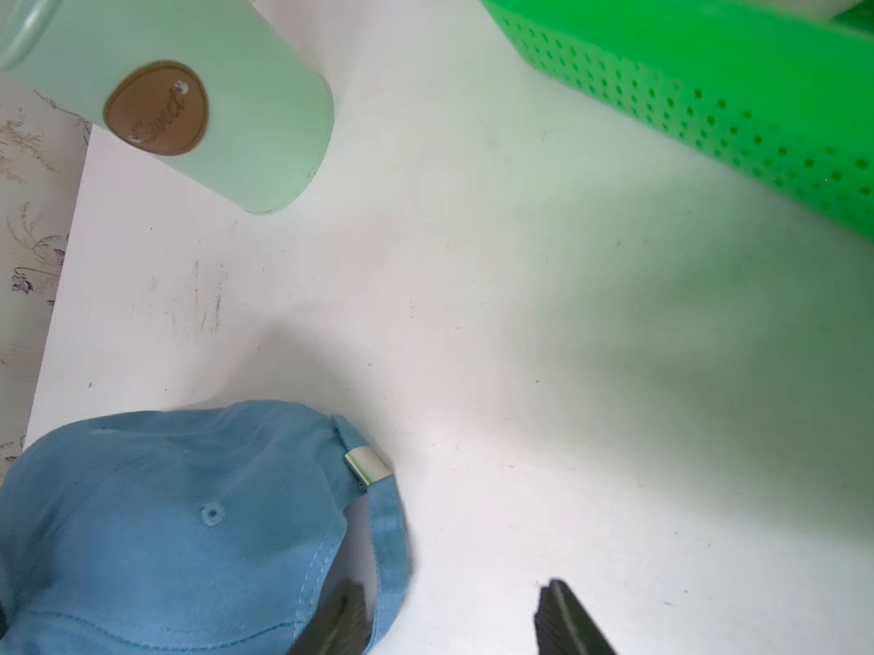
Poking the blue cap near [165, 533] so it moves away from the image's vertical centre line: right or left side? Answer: right
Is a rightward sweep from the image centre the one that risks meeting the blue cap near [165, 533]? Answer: no
